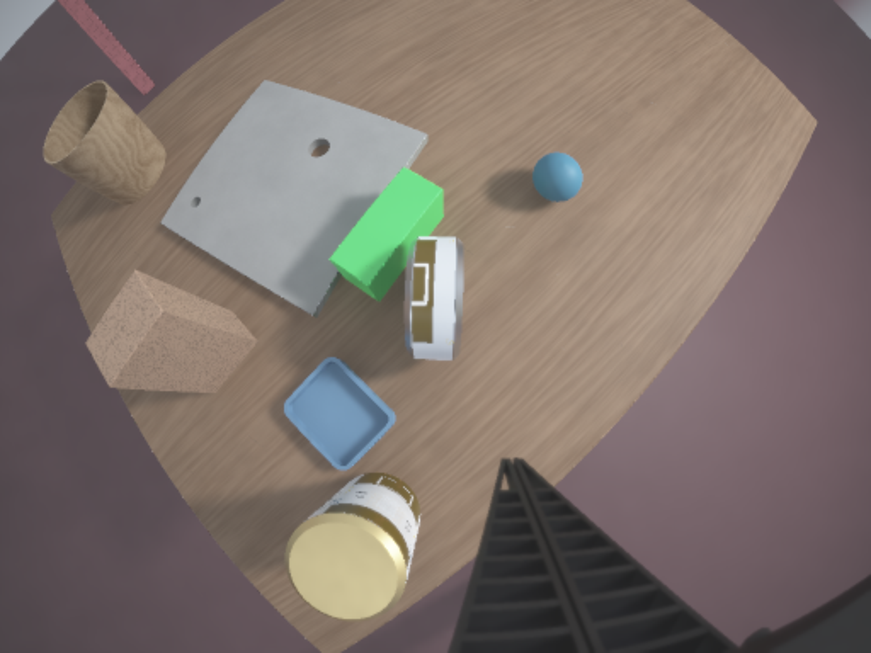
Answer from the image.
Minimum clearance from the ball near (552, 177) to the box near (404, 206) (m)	0.080
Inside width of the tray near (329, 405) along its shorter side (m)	0.055
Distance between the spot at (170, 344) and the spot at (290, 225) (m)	0.152
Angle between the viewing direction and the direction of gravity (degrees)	10
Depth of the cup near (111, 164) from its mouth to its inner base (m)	0.114
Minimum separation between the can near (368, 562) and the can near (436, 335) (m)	0.090
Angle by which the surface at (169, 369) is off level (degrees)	90
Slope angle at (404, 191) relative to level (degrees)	0
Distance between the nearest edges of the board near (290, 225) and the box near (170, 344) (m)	0.033
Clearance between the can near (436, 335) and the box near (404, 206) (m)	0.007
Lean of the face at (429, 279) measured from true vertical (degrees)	88
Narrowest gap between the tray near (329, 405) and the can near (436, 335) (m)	0.045
